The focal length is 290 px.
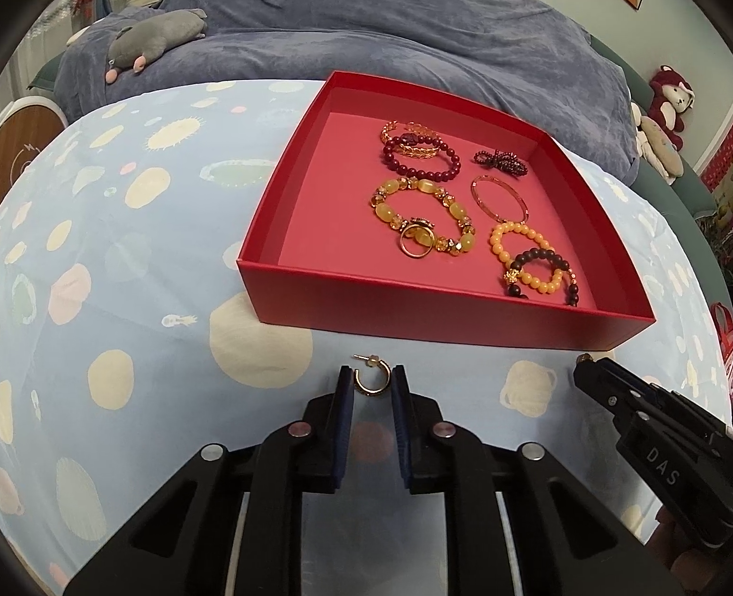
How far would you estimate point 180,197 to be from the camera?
0.170m

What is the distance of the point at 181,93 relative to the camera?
0.272 meters

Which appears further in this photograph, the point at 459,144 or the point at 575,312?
the point at 459,144

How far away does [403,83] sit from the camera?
224 mm

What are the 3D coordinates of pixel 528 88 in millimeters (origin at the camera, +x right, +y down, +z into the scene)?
(565, -739, 707)

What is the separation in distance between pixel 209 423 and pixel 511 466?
4.69 inches

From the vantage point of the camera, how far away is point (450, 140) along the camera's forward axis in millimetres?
263

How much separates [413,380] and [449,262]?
0.079m

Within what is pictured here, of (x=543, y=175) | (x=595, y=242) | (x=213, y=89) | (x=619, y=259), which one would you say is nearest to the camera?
(x=619, y=259)

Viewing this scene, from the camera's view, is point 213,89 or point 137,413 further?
point 213,89

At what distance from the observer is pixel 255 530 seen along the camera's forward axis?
4.1cm

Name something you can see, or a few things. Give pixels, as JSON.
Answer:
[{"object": "bracelet-filled red box", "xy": [419, 317]}]

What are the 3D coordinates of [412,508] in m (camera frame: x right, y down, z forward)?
(0.020, 0.093, 0.103)

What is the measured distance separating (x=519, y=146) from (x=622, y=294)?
204 millimetres

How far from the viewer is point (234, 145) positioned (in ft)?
0.684

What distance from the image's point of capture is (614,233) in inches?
6.38

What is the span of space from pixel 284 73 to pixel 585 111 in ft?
3.665

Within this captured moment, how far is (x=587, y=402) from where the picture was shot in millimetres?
140
